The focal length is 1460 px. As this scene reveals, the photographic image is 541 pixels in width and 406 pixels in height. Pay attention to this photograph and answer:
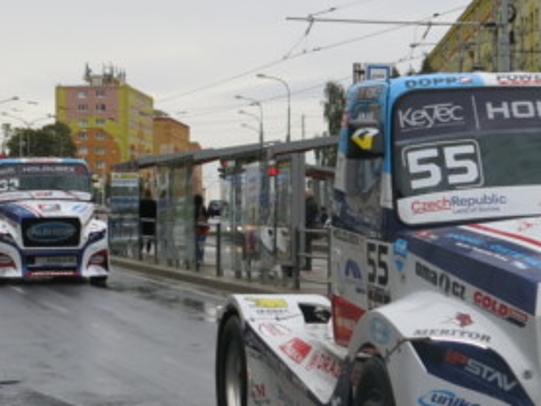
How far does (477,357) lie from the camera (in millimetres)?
6787

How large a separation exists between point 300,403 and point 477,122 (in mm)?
2039

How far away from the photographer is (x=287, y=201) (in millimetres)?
25749

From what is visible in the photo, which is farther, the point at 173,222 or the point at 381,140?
the point at 173,222

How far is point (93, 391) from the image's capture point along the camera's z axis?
43.8ft

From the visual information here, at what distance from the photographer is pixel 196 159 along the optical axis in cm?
3244

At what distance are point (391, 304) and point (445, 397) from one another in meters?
0.94

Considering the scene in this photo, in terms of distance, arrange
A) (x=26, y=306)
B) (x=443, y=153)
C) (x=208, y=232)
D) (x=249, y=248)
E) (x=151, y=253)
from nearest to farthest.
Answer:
(x=443, y=153) < (x=26, y=306) < (x=249, y=248) < (x=208, y=232) < (x=151, y=253)

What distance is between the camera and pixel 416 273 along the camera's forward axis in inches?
302

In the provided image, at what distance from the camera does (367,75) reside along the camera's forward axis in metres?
11.3

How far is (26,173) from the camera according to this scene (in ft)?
99.8

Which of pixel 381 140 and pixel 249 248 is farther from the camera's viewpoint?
pixel 249 248

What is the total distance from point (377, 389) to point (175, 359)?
28.7 feet

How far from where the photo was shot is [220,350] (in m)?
10.6

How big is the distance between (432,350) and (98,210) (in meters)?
24.3

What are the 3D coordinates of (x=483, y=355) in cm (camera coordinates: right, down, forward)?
(99, 71, 677)

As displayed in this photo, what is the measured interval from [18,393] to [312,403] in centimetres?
531

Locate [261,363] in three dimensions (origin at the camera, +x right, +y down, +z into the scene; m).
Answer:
(-0.06, 1.06, 9.56)

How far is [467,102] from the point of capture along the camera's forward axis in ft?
26.9

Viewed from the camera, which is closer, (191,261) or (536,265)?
(536,265)

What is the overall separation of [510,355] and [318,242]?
18.0 metres

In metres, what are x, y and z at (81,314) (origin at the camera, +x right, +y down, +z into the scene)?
(-2.87, 1.70, 22.16)

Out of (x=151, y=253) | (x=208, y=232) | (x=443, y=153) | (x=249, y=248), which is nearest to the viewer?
(x=443, y=153)
